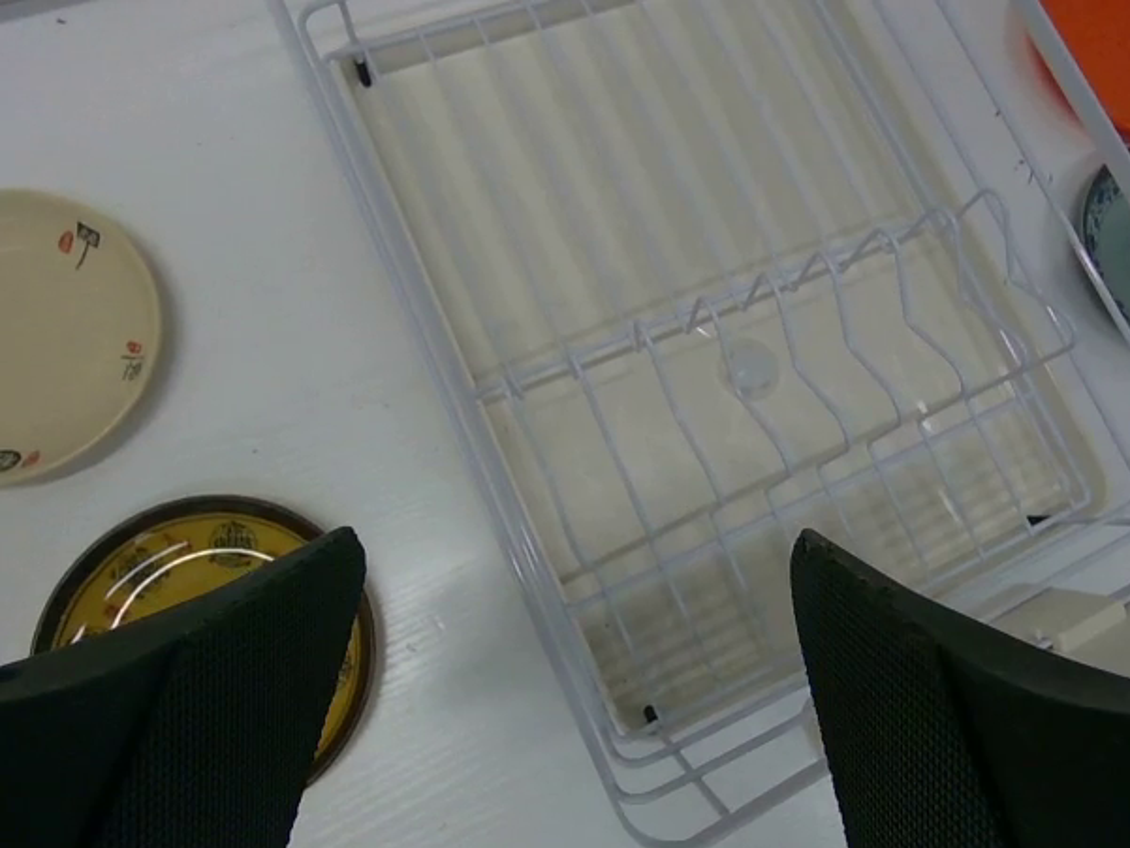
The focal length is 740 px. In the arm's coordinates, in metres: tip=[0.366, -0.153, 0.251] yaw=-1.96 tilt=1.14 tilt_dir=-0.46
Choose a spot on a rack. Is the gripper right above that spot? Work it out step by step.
Rack: pixel (707, 262)
Where the gripper would land: (524, 605)
Gap right in the image ≈ 0.095 m
Gap up in the image ≈ 0.187 m
Image right, in the arm's axes = (cos(yaw), sin(yaw)) = (cos(-1.96), sin(-1.96)) = (-0.379, -0.925)
Image up, in the arm's axes = (-sin(yaw), cos(yaw)) = (0.925, -0.379)
Move = gap right · image right + gap up · image up = 0.095 · (-0.379, -0.925) + 0.187 · (0.925, -0.379) = (0.137, -0.159) m
Goal = tip + move = (0.366, -0.153) + (0.137, -0.159) = (0.503, -0.312) m
Length of the move = √(0.137² + (-0.159)²) = 0.210 m
Lined up (within 0.02 m)? 0.210 ≥ 0.02, so no
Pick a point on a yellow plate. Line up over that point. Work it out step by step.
Yellow plate: pixel (185, 546)
Where the gripper would land: (524, 605)
Gap right in the image ≈ -0.164 m
Gap up in the image ≈ 0.026 m
Image right, in the arm's axes = (cos(yaw), sin(yaw)) = (cos(-1.96), sin(-1.96)) = (-0.379, -0.925)
Image up, in the arm's axes = (-sin(yaw), cos(yaw)) = (0.925, -0.379)
Move = gap right · image right + gap up · image up = -0.164 · (-0.379, -0.925) + 0.026 · (0.925, -0.379) = (0.086, 0.142) m
Goal = tip + move = (0.366, -0.153) + (0.086, 0.142) = (0.452, -0.011) m
Length of the move = √(0.086² + 0.142²) = 0.166 m
Lined up before moving (within 0.02 m)? 0.166 ≥ 0.02, so no
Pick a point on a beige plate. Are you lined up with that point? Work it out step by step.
Beige plate: pixel (81, 333)
Where the gripper would land: (524, 605)
Gap right in the image ≈ -0.227 m
Gap up in the image ≈ 0.131 m
Image right, in the arm's axes = (cos(yaw), sin(yaw)) = (cos(-1.96), sin(-1.96)) = (-0.379, -0.925)
Image up, in the arm's axes = (-sin(yaw), cos(yaw)) = (0.925, -0.379)
Move = gap right · image right + gap up · image up = -0.227 · (-0.379, -0.925) + 0.131 · (0.925, -0.379) = (0.207, 0.160) m
Goal = tip + move = (0.366, -0.153) + (0.207, 0.160) = (0.573, 0.007) m
Length of the move = √(0.207² + 0.160²) = 0.262 m
Lined up (within 0.02 m)? 0.262 ≥ 0.02, so no
